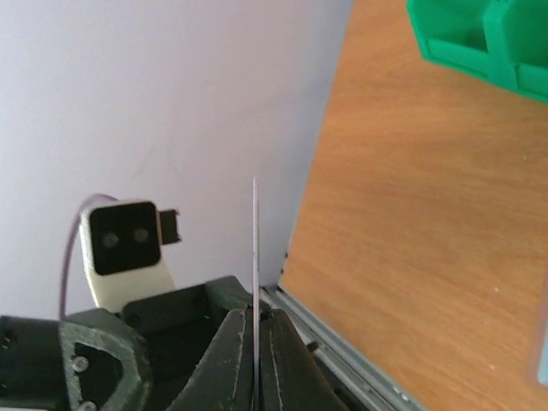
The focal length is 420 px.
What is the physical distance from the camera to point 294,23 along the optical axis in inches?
27.58

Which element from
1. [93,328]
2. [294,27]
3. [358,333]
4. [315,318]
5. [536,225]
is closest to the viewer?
[93,328]

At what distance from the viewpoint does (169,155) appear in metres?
0.661

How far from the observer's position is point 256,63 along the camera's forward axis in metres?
0.687

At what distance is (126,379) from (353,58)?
22.51 inches

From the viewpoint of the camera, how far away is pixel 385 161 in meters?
0.515

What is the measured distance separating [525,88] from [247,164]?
458 mm

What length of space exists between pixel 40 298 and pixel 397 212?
1.755 ft

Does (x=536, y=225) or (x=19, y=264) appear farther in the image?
(x=19, y=264)

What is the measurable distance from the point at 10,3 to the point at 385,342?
640 mm

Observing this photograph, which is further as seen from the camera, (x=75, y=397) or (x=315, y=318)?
(x=315, y=318)

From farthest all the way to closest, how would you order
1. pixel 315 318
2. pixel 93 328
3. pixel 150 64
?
1. pixel 150 64
2. pixel 315 318
3. pixel 93 328

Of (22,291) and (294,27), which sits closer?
(22,291)

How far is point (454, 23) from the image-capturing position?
416 mm

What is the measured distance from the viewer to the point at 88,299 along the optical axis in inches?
25.16

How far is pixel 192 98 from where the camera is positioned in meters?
0.657

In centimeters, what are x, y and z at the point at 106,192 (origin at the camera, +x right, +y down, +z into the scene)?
(-25.8, -2.0, 63.4)

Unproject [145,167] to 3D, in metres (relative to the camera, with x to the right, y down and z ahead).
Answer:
(-0.203, -0.060, 0.649)

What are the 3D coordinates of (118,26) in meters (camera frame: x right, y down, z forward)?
(-0.230, -0.266, 0.595)

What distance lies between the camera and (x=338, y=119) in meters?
0.629

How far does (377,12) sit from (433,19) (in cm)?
20.7

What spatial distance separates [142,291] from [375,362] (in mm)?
310

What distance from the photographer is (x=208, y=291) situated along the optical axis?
0.250 m
